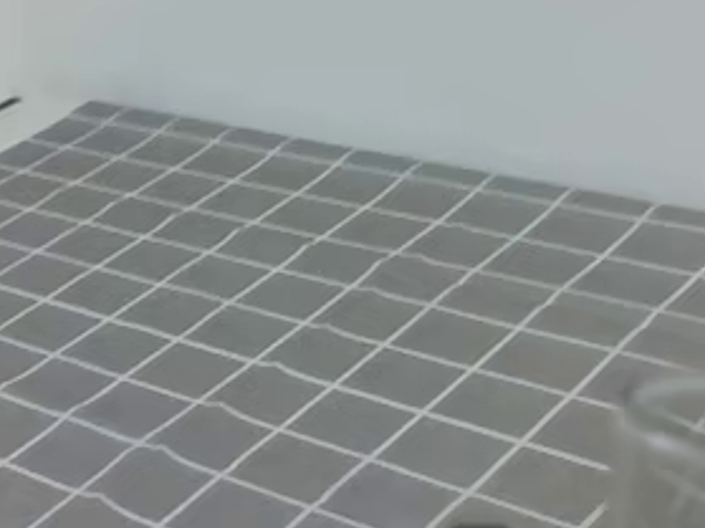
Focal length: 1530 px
Operator: Distance of the spot at <130, 243> from the lens (m)?
Robot: 0.824 m
Operator: Distance of the spot at <461, 243> from the lens (m)?
Robot: 0.782 m
Operator: Distance of the spot at <223, 521> from the lens (m)?
Robot: 0.589 m
Operator: Distance of the spot at <89, 29> from the lens (m)?
Robot: 0.994 m
Operator: Distance of the spot at <180, 312> from the lens (m)?
Robot: 0.749 m
Operator: Distance of the spot at <13, 274> from the lens (m)?
Robot: 0.807 m
